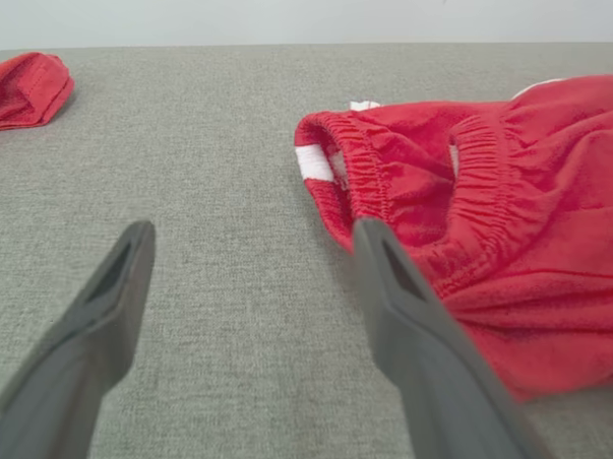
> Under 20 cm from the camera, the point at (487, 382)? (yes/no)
yes
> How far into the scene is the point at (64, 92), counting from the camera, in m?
0.29 m
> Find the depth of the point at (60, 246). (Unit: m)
0.21 m
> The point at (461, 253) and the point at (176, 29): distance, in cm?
52 cm
